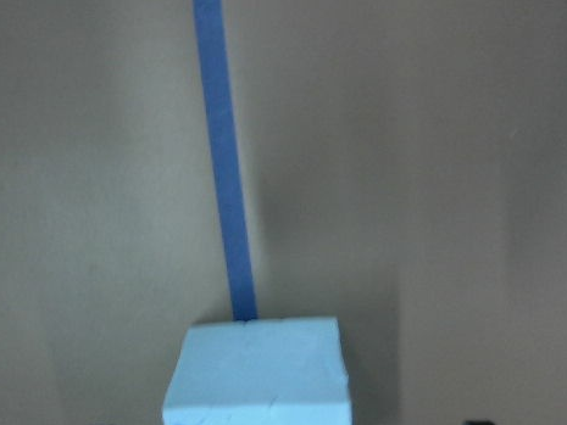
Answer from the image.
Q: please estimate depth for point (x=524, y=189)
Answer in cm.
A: 21.2 cm
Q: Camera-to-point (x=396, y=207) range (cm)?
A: 21.4 cm
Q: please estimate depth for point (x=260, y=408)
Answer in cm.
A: 17.6 cm
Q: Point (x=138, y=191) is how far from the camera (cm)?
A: 21.4 cm
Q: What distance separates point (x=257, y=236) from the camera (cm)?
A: 21.8 cm
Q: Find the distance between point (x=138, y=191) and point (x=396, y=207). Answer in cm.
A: 9.8 cm
